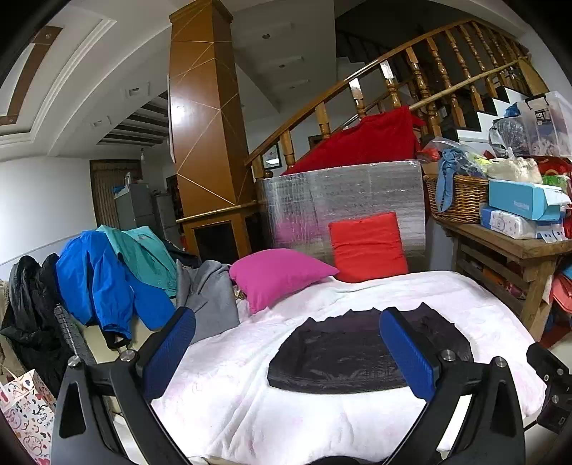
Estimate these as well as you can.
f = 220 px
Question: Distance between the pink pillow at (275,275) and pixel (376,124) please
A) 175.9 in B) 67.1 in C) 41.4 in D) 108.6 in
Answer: C) 41.4 in

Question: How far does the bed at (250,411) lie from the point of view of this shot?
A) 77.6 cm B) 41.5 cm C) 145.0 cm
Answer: B) 41.5 cm

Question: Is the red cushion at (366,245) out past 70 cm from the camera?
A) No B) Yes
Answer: B) Yes

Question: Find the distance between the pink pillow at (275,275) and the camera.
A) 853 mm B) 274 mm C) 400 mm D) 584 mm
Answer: A) 853 mm

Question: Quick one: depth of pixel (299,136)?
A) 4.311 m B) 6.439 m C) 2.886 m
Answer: A) 4.311 m

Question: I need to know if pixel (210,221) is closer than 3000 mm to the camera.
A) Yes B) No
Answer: A) Yes

